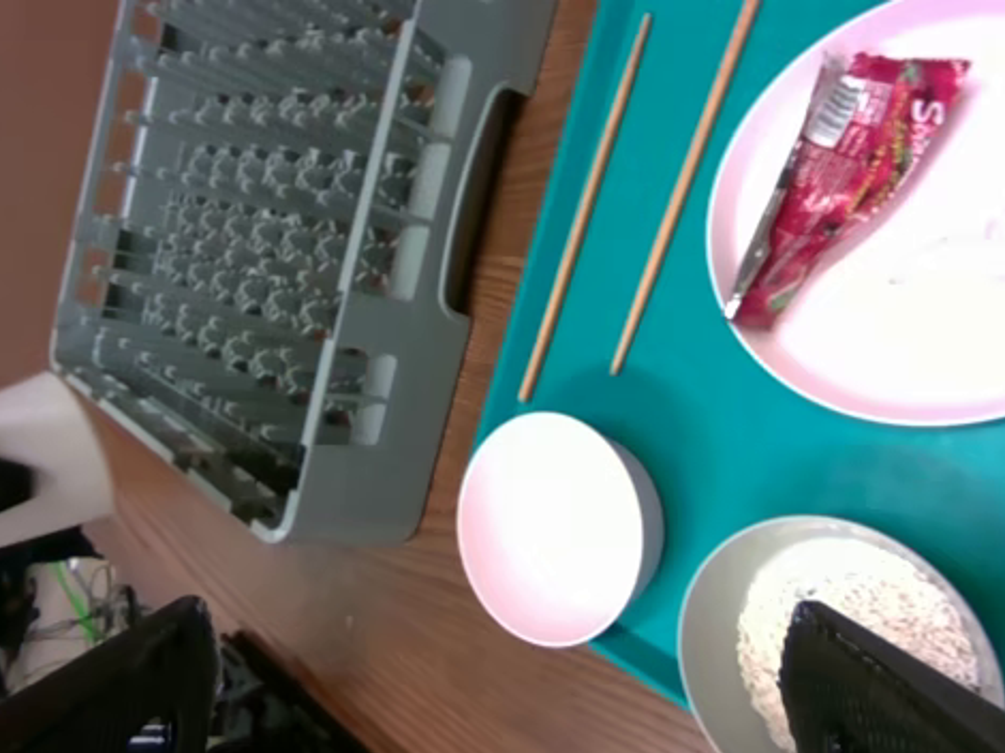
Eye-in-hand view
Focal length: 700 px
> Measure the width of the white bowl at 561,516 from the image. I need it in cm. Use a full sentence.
The real-world width of the white bowl at 561,516 is close to 11.6 centimetres.
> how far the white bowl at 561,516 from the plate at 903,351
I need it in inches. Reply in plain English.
Straight-line distance, the white bowl at 561,516 to the plate at 903,351: 7.4 inches.
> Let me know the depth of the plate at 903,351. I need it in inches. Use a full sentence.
The depth of the plate at 903,351 is 11.7 inches.
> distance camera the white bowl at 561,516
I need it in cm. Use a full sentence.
Measured from the camera, the white bowl at 561,516 is 38.5 centimetres away.
